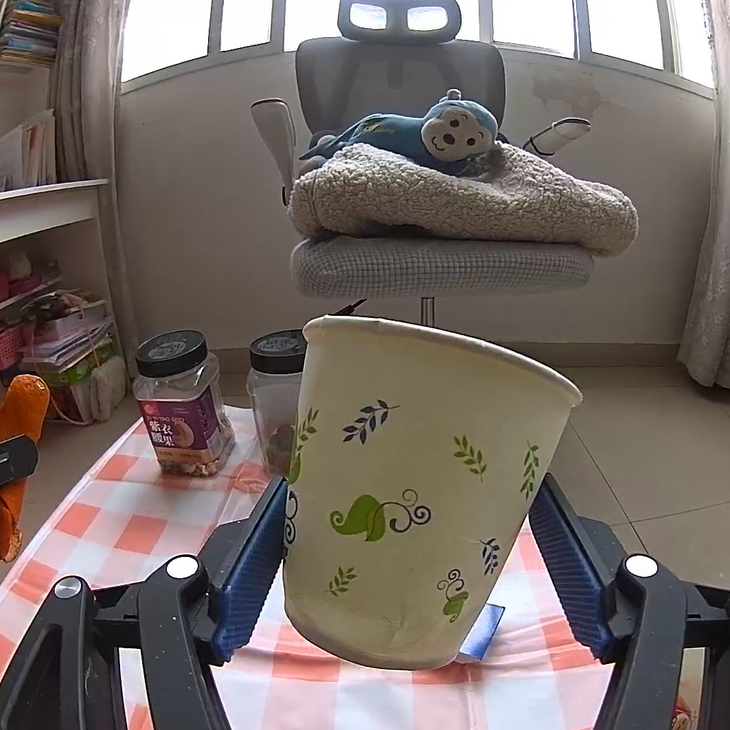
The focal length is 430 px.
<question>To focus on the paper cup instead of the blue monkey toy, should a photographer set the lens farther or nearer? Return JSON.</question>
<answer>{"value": "nearer"}</answer>
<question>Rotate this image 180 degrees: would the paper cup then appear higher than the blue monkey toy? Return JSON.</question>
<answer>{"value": "yes"}</answer>
